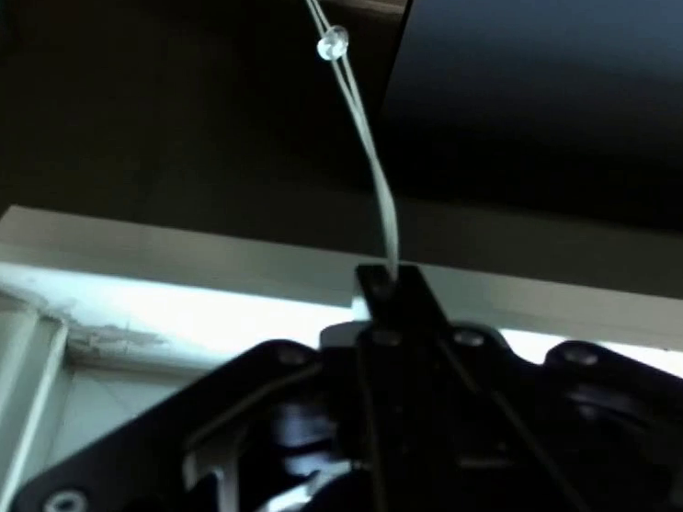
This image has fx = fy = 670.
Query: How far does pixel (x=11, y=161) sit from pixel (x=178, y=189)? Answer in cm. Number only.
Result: 11.4
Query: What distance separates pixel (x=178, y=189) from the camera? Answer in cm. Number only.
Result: 46.4
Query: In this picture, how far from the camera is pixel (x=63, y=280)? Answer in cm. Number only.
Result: 30.3
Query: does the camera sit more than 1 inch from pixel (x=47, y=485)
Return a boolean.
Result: true
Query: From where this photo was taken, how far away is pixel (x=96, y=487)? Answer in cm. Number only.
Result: 8.6
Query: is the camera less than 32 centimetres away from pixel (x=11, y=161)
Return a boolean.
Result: false
